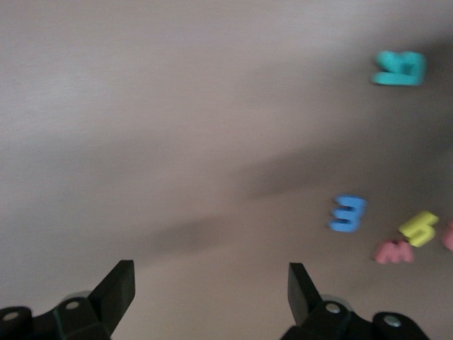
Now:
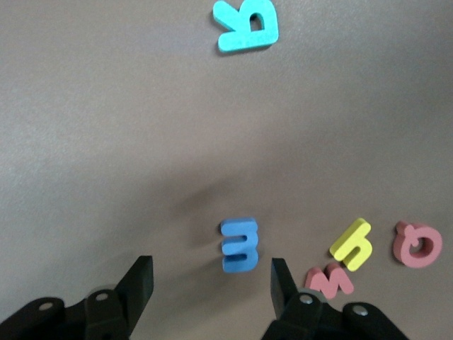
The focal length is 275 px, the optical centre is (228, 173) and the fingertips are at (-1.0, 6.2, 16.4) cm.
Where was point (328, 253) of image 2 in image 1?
[397, 229]
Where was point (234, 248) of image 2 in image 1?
[342, 214]
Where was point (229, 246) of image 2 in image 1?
[341, 212]
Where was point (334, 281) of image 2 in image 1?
[400, 251]
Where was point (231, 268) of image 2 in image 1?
[336, 227]
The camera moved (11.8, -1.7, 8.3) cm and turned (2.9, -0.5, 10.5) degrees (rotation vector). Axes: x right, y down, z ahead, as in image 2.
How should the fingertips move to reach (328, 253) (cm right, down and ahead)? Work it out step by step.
Match in image 1: (397, 229)
Lens distortion: small
Corrected for the turn = (397, 229) rotated by (-2.9, 0.5, -10.5) degrees = (411, 211)
Disparity in x = 411 - 328 = 83 px
Pixels from centre = 411 - 228 = 183 px
Depth = (focal length * move right - pixels from centre * move ahead) / disparity = (275 * 11.8 - 183 * 8.3) / 83 = (3245 - 1518.9) / 83 = 1726.1 / 83 = 20.8 cm
Right of the camera = (x - centre x) * depth / focal length = (328 - 228) * 20.8 / 275 = 7.6 cm
Down from the camera = (y - centre y) * depth / focal length = (253 - 173) * 20.8 / 275 = 6.1 cm
From the fingertips = (right, down, depth) - fingertips = (7.6, 6.1, 20.8) - (-1.0, 6.2, 16.4) = (8.6, -0.1, 4.4) cm
If I closed now, would that point be between the fingertips? no
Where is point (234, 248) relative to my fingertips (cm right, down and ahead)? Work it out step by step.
Match in image 1: (342, 214)
Lens distortion: small
Corrected for the turn = (342, 214) rotated by (-2.9, 0.5, -10.5) degrees = (353, 206)
Disparity in x = 353 - 234 = 119 px
Pixels from centre = 353 - 228 = 125 px
Depth = (focal length * move right - pixels from centre * move ahead) / disparity = (275 * 11.8 - 125 * 8.3) / 119 = (3245 - 1037.5) / 119 = 2207.5 / 119 = 18.6 cm
Right of the camera = (x - centre x) * depth / focal length = (234 - 228) * 18.6 / 275 = 0.4 cm
Down from the camera = (y - centre y) * depth / focal length = (248 - 173) * 18.6 / 275 = 5.1 cm
From the fingertips = (right, down, depth) - fingertips = (0.4, 5.1, 18.6) - (-1.0, 6.2, 16.4) = (1.4, -1.1, 2.2) cm
If I closed now, would that point be between the fingertips? no
